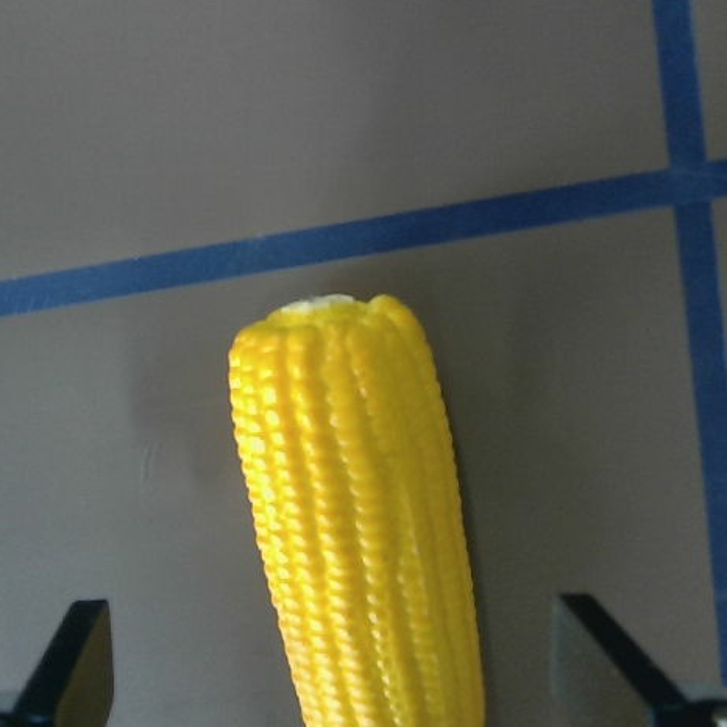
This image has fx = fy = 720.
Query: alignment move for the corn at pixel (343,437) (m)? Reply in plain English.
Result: Move 0.005m right and 0.038m up.
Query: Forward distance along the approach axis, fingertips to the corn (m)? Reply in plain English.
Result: 0.009m along the approach axis.
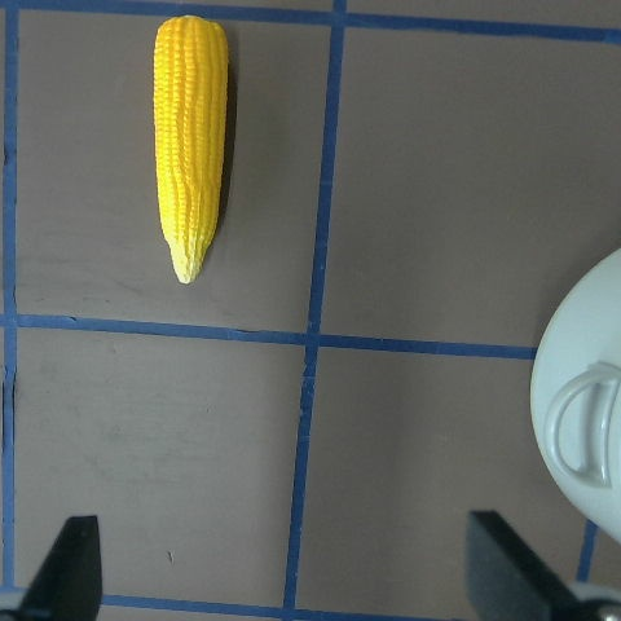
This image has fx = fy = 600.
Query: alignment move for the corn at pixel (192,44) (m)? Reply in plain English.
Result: Move 0.039m left and 0.213m up.
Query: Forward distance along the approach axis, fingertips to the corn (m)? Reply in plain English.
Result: 0.270m along the approach axis.
